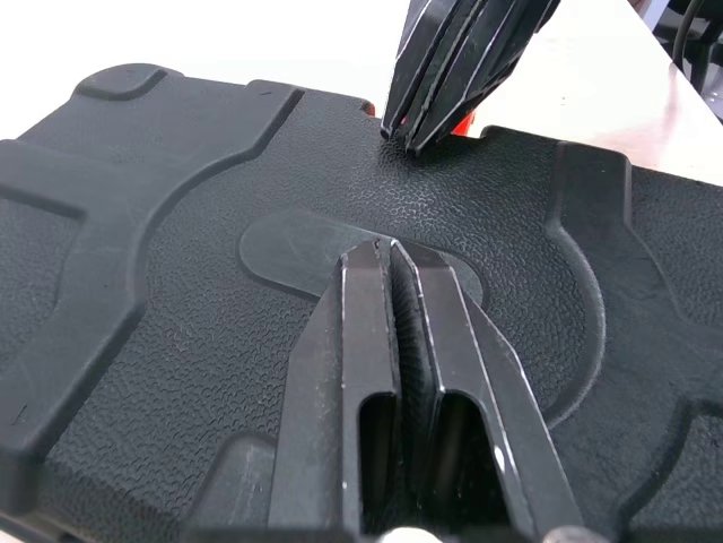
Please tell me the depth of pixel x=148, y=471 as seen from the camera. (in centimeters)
8.1 centimeters.
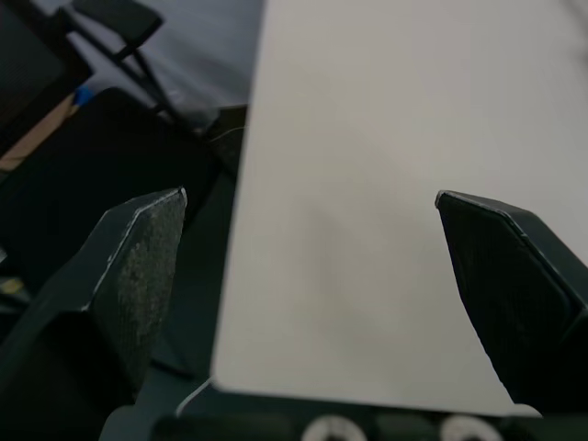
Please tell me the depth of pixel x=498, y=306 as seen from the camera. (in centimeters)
7.3 centimeters.
